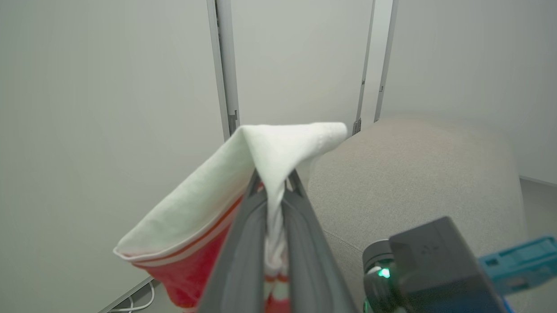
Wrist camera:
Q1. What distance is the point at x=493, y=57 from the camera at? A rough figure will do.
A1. 38 in from the camera.

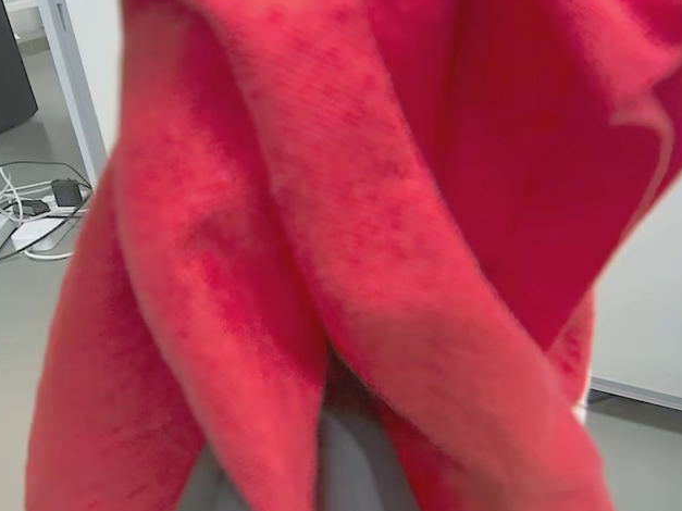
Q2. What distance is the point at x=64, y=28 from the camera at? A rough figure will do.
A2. 28 in from the camera.

